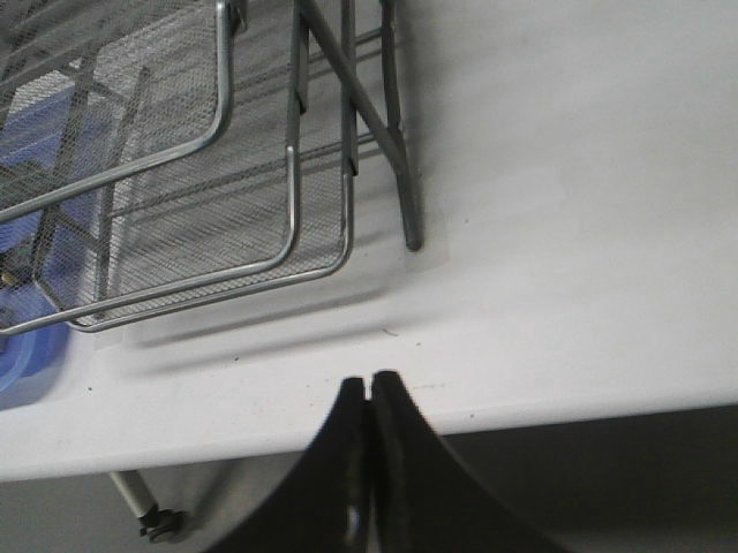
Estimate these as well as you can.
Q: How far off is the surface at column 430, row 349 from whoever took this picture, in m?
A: 0.338 m.
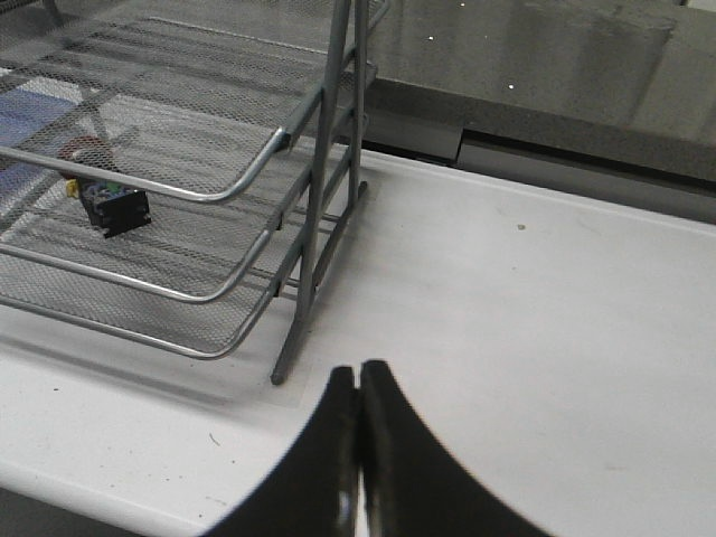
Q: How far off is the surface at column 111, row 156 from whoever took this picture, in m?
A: 0.322 m.
